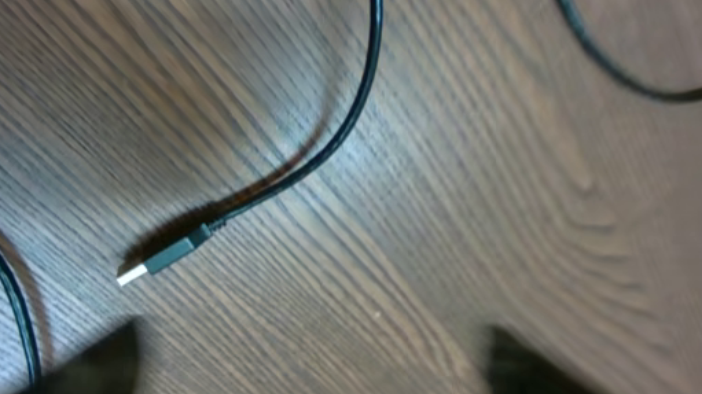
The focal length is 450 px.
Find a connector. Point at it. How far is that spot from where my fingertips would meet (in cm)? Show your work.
Where the fingertips would meet: pixel (317, 342), depth: about 9.5 cm
Connector: pixel (187, 243), depth: about 18.1 cm
Forward = object depth - fingertip depth = 18.1 - 9.5 = 8.6 cm
Right of the fingertips: about -5.4 cm
Down from the fingertips: about -1.0 cm
Total distance = sqrt(forward^2 + right^2 + down^2) = sqrt(8.6^2 + (-5.4)^2 + (-1.0)^2) = 10.2 cm
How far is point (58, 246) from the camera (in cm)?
18.0
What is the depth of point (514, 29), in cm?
21.4
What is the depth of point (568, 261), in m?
0.273
